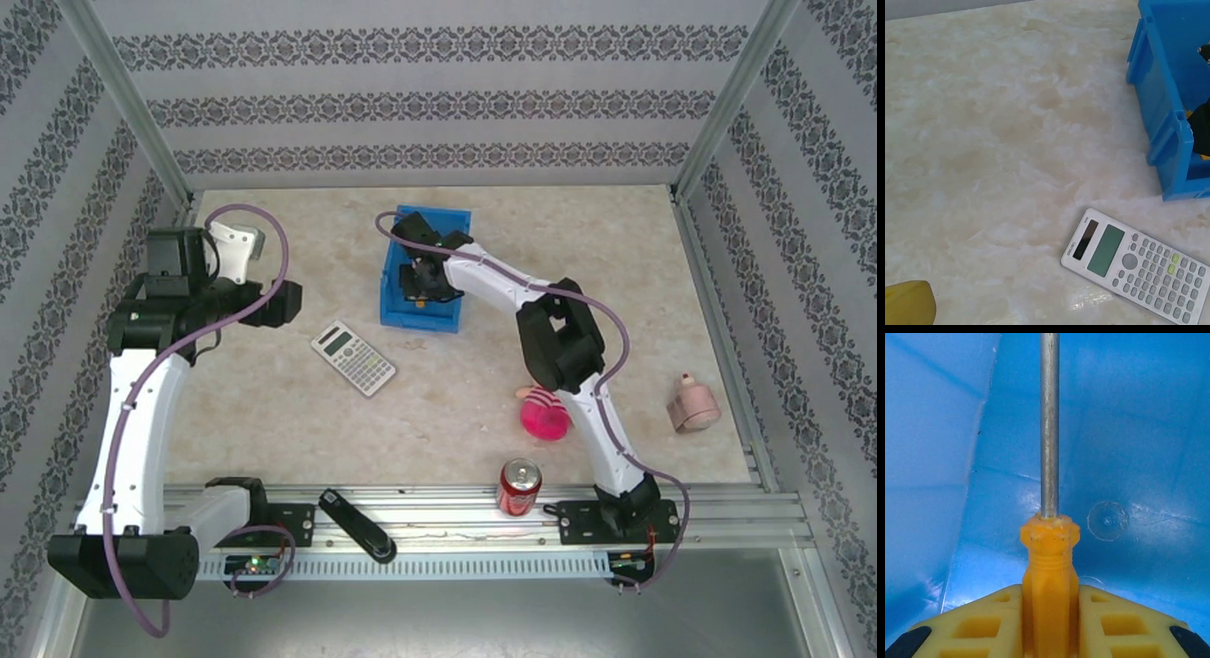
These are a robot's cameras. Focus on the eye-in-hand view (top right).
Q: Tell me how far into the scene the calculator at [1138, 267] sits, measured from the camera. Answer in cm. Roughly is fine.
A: 35
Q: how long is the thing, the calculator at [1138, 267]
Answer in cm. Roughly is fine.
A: 17
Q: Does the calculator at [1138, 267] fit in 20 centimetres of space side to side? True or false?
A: True
